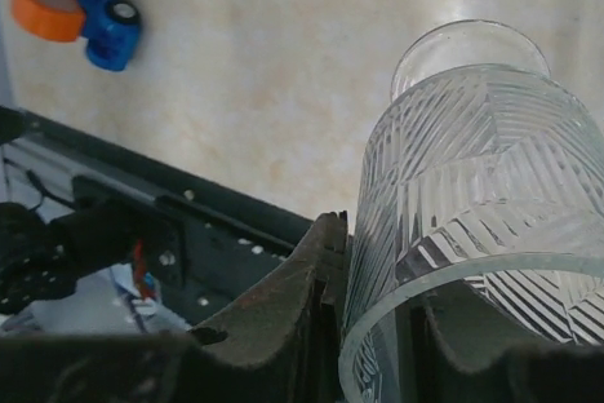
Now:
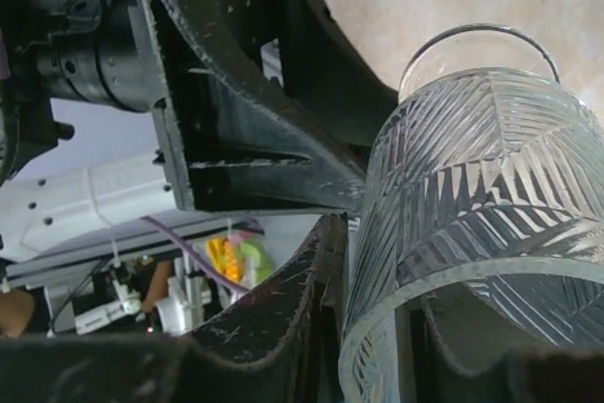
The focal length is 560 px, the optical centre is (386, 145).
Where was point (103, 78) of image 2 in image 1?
moved
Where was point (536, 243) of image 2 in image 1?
moved
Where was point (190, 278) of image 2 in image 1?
out of view
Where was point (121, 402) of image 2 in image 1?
on the gripper
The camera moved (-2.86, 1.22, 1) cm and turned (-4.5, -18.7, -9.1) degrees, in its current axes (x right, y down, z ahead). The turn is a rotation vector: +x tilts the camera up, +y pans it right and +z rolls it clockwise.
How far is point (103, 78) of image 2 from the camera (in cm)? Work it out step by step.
Same point in image 1: it moved, so can't triangulate
Depth by eye ≈ 24.4 cm
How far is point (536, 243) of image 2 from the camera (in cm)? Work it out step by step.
Same point in image 1: it moved, so can't triangulate
Depth by eye ≈ 8.9 cm
